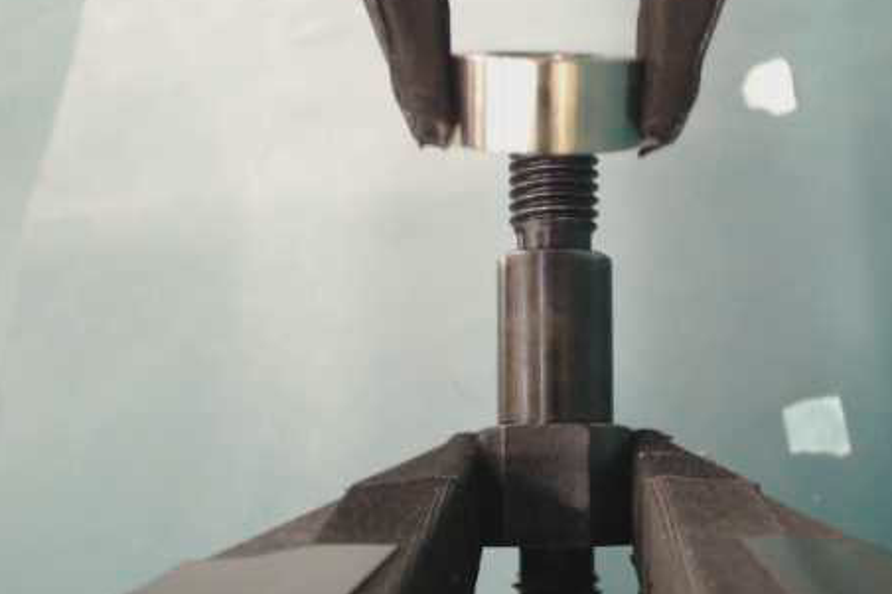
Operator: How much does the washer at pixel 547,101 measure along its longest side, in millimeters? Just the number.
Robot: 18
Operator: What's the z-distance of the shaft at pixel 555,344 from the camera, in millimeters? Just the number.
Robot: 131
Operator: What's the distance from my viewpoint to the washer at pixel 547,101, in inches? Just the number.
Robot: 5
